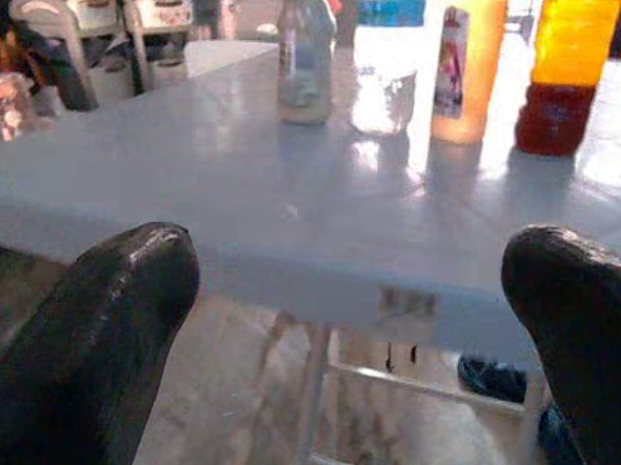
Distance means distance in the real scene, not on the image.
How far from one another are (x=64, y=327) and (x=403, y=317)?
0.198 metres

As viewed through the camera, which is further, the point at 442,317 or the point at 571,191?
the point at 571,191

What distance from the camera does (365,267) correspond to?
0.863 ft

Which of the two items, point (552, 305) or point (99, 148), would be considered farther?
point (99, 148)

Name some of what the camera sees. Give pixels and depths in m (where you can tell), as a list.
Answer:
- light orange juice bottle [471, 34]: 0.394 m
- small pale bottle [306, 47]: 0.449 m
- small glass [8, 103]
- thin metal legs [314, 395]: 0.866 m

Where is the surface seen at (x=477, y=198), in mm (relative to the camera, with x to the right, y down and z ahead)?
(112, -23, 341)

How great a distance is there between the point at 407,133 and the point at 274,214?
0.653ft

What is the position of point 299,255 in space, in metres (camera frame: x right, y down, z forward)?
(-0.006, 0.012, 0.274)

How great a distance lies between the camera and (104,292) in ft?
0.228

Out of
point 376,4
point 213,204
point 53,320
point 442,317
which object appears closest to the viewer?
point 53,320

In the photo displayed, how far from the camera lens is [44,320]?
6.5 centimetres

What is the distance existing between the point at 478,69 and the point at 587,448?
37.5cm

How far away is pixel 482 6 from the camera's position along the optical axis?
0.382m

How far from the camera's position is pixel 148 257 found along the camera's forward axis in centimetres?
8.2

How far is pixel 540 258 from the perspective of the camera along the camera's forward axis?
8.8 cm

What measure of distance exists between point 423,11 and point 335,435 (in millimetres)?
884

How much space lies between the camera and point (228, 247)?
0.920 ft

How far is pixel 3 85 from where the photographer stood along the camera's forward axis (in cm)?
110.1
